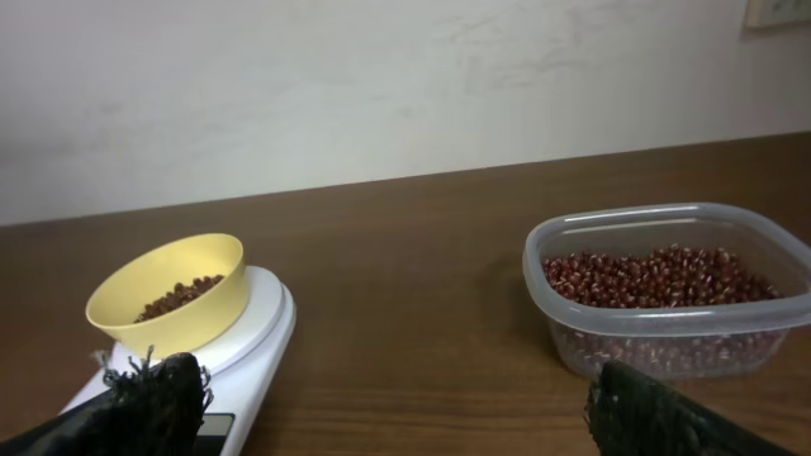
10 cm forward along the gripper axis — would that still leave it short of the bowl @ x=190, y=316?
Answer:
yes
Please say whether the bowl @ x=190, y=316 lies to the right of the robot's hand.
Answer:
no
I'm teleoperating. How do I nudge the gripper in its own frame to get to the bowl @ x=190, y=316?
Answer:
left: 15.0 cm, then down: 10.6 cm, then forward: 16.4 cm
